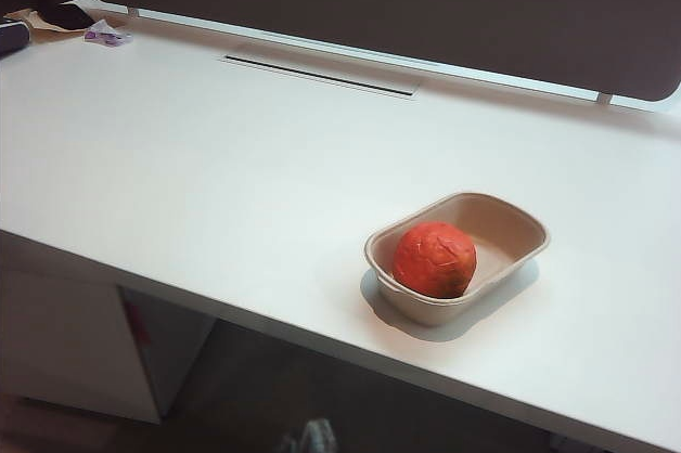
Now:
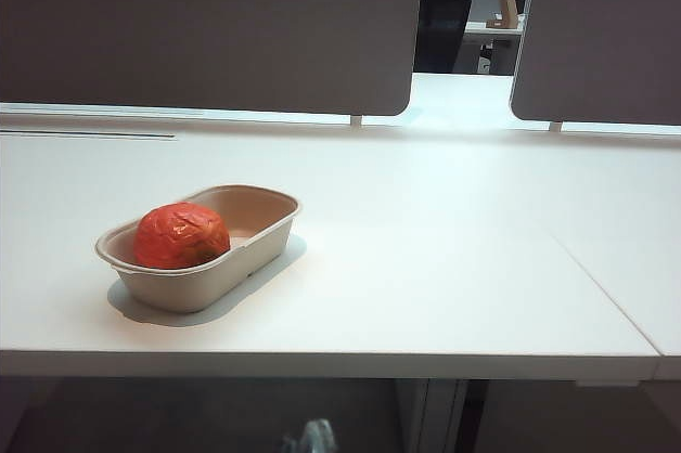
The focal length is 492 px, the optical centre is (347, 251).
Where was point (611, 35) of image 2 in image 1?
out of view
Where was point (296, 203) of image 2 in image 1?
[544, 232]
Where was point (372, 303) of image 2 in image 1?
[604, 365]
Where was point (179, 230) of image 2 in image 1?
[439, 256]
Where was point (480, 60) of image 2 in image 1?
out of view
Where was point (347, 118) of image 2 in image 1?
[595, 95]
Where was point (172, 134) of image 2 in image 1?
[410, 92]
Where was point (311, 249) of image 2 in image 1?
[545, 279]
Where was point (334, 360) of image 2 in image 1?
[558, 419]
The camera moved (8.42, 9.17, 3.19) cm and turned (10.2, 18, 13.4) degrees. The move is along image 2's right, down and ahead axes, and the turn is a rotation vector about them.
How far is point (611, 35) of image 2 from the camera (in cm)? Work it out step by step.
In image 1: out of view, so can't triangulate
Depth by eye ~ 89.5 cm
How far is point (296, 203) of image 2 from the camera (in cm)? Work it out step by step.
In image 1: (544, 232)
Lens distortion: small
Corrected for the turn = (544, 232) rotated by (-10.2, -18, -13.4) degrees = (382, 293)
Shift in y = 293 - 203 = 90 px
Pixels from centre = 293 - 251 = 42 px
Depth = (focal length * move down - pixels from centre * move ahead) / shift = (492 * 9.17 - 42 * 3.19) / 90 = (4511.64 - 133.98) / 90 = 4377.66 / 90 = 48.6 cm
